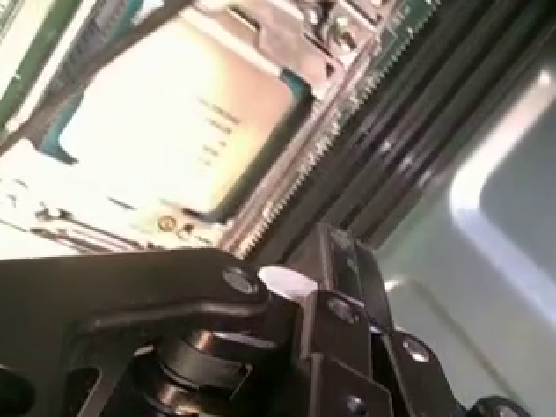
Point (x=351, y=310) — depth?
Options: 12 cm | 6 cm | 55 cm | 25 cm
12 cm
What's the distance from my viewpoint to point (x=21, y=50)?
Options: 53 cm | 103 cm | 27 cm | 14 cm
14 cm
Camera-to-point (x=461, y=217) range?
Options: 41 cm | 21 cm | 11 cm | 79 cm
21 cm
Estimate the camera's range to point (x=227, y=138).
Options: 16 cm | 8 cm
16 cm
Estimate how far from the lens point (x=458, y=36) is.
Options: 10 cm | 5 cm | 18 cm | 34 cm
18 cm
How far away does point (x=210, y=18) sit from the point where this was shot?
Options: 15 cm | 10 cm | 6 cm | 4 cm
15 cm
